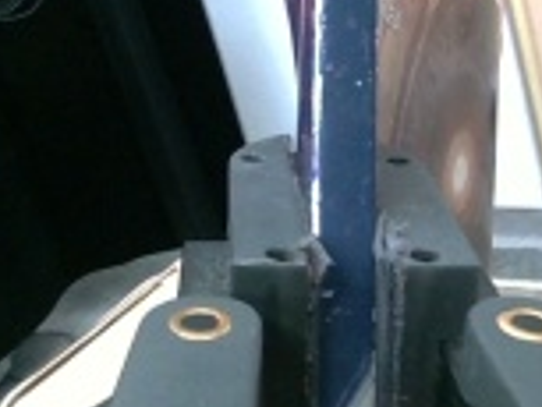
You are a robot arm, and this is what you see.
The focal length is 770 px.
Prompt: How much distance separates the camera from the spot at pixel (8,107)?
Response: Around 1601 millimetres

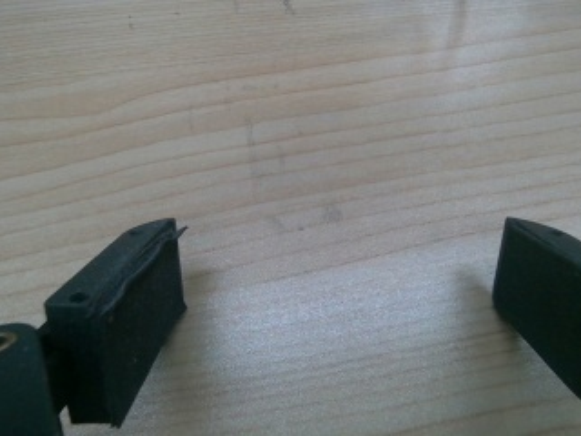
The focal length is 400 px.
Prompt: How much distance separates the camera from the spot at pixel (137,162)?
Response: Around 131 millimetres

